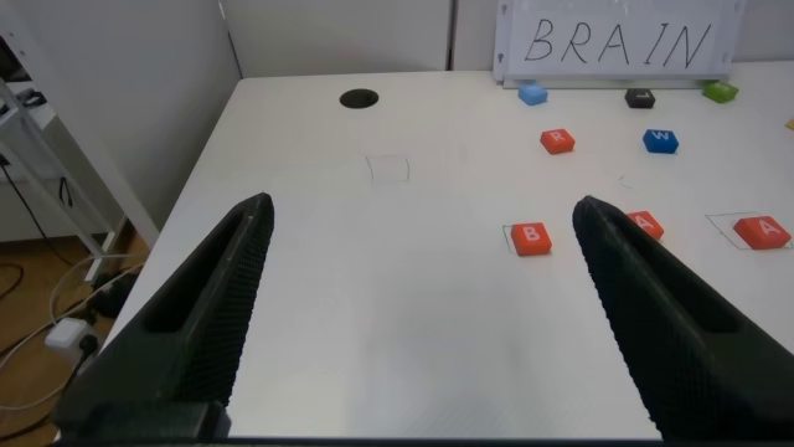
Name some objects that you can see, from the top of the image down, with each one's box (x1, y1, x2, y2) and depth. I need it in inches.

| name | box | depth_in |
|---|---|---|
| whiteboard | [494, 0, 747, 81] | 23.1 |
| green block | [702, 81, 739, 103] | 22.1 |
| light blue block | [519, 84, 548, 106] | 22.3 |
| black letter block | [625, 88, 655, 109] | 21.8 |
| light blue block | [643, 129, 679, 154] | 19.1 |
| red letter block | [541, 129, 576, 154] | 19.2 |
| red letter block | [628, 211, 664, 240] | 15.5 |
| red letter block | [734, 216, 792, 250] | 14.9 |
| red letter block | [511, 222, 552, 256] | 15.0 |
| white power adapter | [45, 318, 103, 369] | 37.7 |

